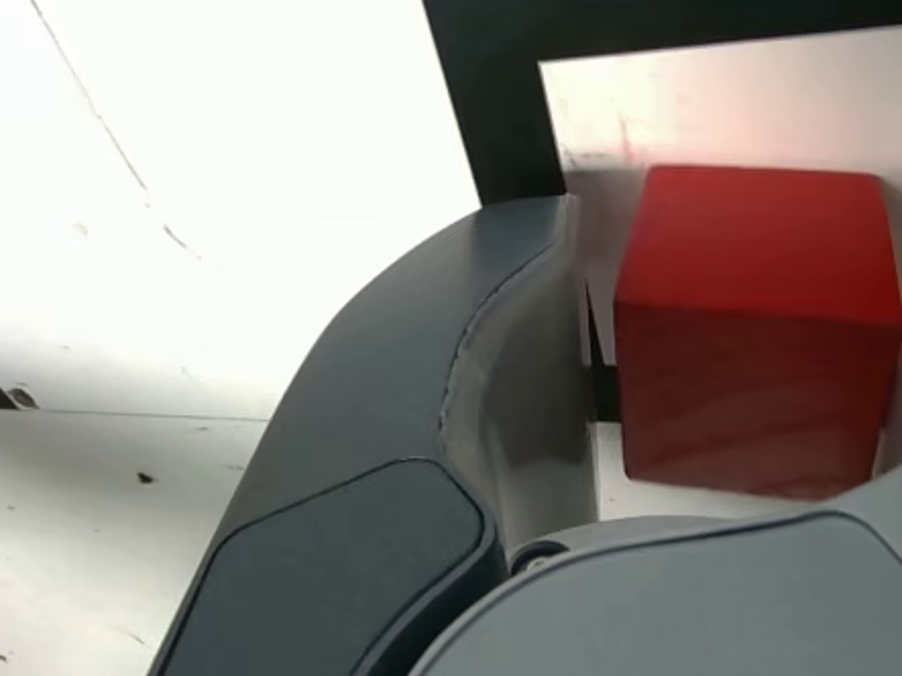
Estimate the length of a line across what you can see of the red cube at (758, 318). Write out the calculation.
Real size ≈ 5.4 cm
Opposite edges: (750, 491), (765, 170)
Size in pixels = √((765 - 750)² + (491 - 170)²) = 321 px
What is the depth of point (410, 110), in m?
0.148
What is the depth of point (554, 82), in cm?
13.8
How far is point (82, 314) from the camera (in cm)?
20.6
